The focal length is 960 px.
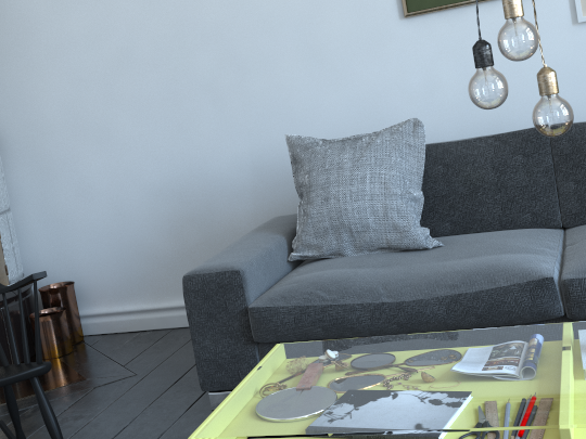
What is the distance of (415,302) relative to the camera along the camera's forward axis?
293 cm

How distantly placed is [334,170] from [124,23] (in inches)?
55.6

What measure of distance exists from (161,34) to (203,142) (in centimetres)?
53

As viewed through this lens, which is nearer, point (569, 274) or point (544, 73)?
point (544, 73)

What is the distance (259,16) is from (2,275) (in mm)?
1645

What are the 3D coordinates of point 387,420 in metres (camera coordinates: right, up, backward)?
(1.03, -2.19, -10.75)

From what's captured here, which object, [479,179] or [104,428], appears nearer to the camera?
[104,428]

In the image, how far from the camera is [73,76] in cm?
440

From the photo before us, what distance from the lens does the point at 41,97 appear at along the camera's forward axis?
14.7 ft

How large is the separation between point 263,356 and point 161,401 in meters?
0.53

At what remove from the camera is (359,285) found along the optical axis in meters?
3.07

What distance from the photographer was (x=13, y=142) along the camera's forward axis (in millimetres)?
4559

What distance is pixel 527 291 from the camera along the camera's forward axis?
2.82m

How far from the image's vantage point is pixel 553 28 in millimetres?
3791

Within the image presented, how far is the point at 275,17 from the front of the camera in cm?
408

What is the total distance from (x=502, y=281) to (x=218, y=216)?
68.9 inches

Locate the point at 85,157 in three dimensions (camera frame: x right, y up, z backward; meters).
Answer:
(-0.99, 0.29, -4.47)

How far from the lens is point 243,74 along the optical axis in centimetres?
417

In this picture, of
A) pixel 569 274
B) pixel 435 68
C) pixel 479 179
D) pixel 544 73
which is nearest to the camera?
pixel 544 73

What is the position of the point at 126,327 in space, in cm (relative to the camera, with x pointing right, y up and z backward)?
(-80, -52, -455)

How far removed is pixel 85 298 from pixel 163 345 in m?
0.61

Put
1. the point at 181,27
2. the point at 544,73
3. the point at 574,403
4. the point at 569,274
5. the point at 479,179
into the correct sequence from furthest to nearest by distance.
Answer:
the point at 574,403
the point at 181,27
the point at 479,179
the point at 569,274
the point at 544,73

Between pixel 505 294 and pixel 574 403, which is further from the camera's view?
pixel 574 403
